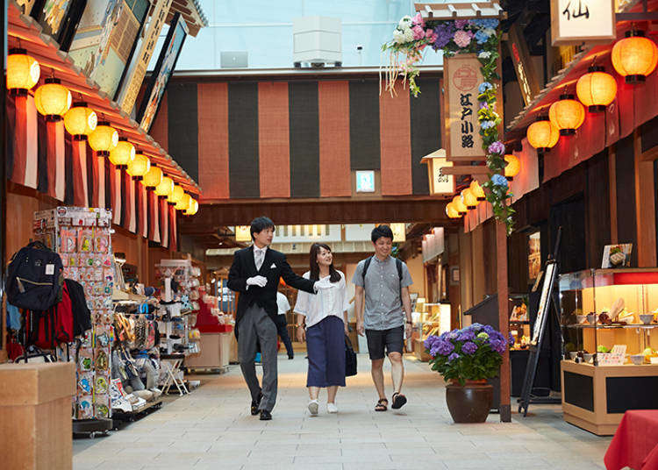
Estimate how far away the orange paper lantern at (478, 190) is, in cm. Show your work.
Edges: (471, 182), (485, 200)
Real size ≈ 36.0 cm
Size in pixels = sqrt((485 - 471)^2 + (200 - 182)^2) = 23 px
Focal length ≈ 900 px
Depth = focal length * real size / size in pixels = 900 * 36.0 / 23 = 1408.7 cm
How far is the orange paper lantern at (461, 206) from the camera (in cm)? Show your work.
Edges: (455, 195), (463, 213)
Real size ≈ 34.4 cm
Size in pixels = sqrt((463 - 455)^2 + (213 - 195)^2) = 20 px
Depth = focal length * real size / size in pixels = 900 * 34.4 / 20 = 1548.0 cm
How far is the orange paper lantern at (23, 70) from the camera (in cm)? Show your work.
Edges: (22, 49), (22, 92)
Real size ≈ 35.0 cm
Size in pixels = 92 - 49 = 43 px
Depth = focal length * real size / size in pixels = 900 * 35.0 / 43 = 732.6 cm
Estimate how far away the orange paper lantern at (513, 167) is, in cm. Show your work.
Edges: (512, 154), (512, 180)
Real size ≈ 33.9 cm
Size in pixels = 180 - 154 = 26 px
Depth = focal length * real size / size in pixels = 900 * 33.9 / 26 = 1173.5 cm
